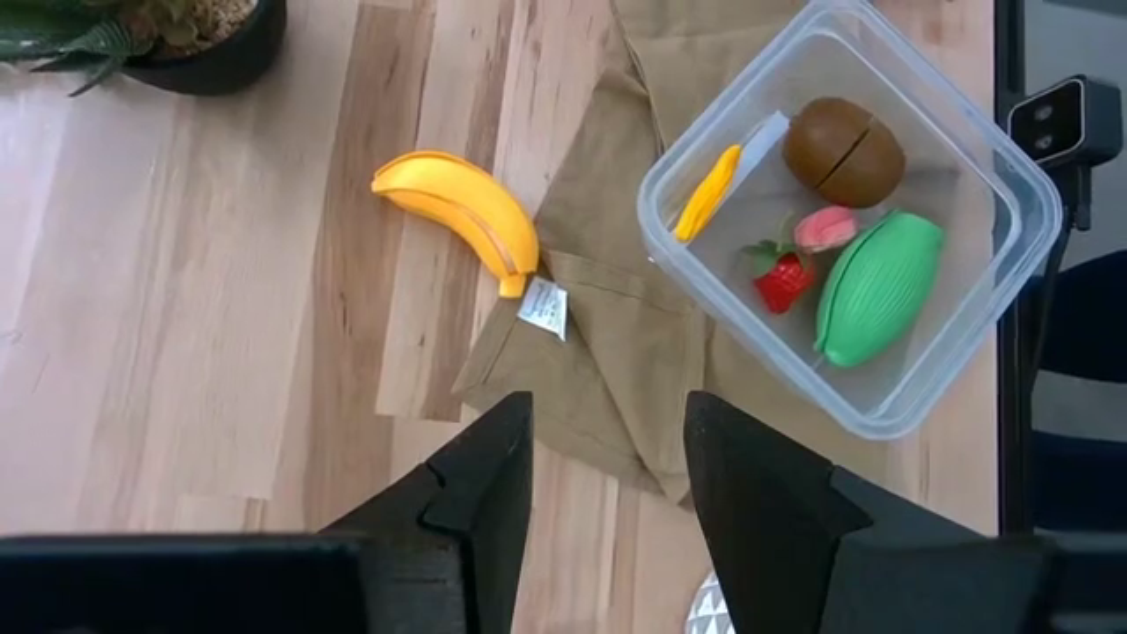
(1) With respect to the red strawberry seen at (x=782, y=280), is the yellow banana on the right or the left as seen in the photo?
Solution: left
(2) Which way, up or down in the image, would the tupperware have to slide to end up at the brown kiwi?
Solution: up
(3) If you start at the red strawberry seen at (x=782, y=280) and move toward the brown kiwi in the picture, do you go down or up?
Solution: up
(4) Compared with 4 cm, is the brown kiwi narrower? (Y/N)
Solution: N
